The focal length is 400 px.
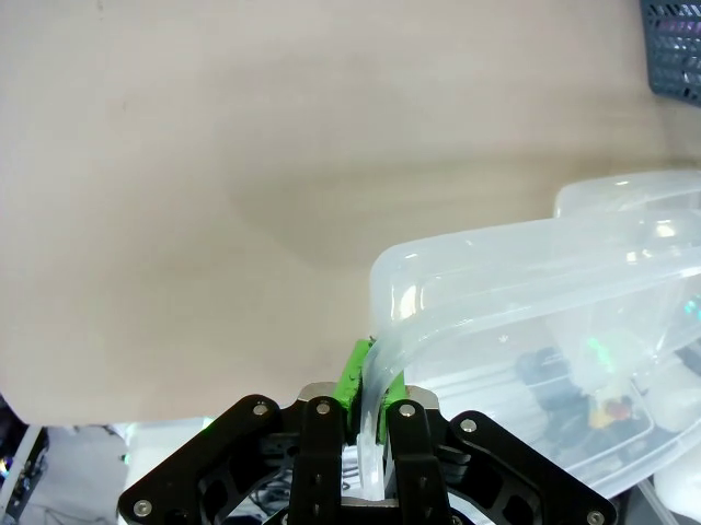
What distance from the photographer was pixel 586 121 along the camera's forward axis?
32.3cm

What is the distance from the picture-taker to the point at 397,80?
289mm

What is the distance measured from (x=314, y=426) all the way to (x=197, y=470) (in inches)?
1.31

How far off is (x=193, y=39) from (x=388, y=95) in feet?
0.526

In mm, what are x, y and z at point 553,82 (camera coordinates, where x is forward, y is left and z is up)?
(303, -186, 170)

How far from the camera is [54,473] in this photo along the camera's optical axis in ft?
4.861

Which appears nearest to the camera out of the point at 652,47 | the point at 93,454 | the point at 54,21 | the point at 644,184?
the point at 54,21

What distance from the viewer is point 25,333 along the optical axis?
334 mm

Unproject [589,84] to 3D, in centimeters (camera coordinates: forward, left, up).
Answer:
(30.6, -23.2, 17.8)

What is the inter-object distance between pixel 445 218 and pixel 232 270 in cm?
19.5

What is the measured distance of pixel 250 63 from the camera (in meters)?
0.268

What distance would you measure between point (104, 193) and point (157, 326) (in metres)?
0.138

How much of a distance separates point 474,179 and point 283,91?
0.591ft

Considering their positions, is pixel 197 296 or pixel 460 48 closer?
pixel 460 48

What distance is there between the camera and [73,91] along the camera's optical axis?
0.815ft

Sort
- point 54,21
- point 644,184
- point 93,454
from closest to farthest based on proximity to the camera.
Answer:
1. point 54,21
2. point 644,184
3. point 93,454

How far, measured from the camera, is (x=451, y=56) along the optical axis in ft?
0.935

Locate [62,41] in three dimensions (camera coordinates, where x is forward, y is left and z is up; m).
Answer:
(0.226, 0.238, 0.189)

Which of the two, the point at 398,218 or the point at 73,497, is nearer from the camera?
the point at 398,218

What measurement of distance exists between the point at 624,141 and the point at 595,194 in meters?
0.071

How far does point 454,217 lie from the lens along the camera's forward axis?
0.349 meters

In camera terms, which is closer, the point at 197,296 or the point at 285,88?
the point at 285,88

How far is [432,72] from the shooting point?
0.289m
